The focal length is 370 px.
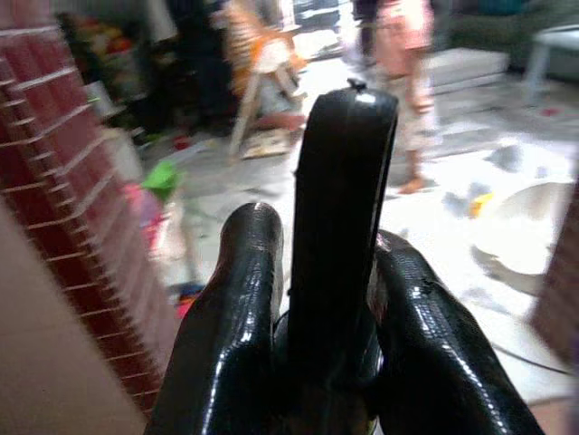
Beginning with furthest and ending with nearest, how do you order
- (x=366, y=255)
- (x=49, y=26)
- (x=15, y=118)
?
1. (x=49, y=26)
2. (x=15, y=118)
3. (x=366, y=255)

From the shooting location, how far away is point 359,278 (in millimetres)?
65

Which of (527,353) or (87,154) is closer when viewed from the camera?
(87,154)

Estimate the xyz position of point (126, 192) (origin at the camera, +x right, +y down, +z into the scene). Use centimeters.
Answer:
(-28.1, -4.0, 62.2)

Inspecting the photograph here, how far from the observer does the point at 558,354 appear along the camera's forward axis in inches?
35.39

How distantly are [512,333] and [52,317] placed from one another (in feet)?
3.415

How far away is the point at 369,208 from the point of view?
0.200 ft

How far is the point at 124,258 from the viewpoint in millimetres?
561

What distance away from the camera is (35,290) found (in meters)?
0.502

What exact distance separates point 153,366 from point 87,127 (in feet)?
1.259

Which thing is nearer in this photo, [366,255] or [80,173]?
[366,255]

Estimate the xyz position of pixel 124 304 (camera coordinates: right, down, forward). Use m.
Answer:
(-0.243, 0.127, 0.531)

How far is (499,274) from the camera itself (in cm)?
111.4

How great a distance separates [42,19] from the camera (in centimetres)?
45.3

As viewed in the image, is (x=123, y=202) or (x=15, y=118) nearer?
(x=15, y=118)

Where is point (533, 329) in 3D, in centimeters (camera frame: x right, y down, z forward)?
(63.4, 29.9, 97.1)

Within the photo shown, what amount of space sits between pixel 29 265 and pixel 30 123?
19.6 centimetres

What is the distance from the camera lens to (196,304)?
0.064m

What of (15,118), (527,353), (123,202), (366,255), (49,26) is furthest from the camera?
(527,353)

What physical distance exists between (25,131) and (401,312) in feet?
1.498

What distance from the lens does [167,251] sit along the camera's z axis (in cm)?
92.5

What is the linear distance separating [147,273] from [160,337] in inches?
4.51

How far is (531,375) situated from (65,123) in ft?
3.521
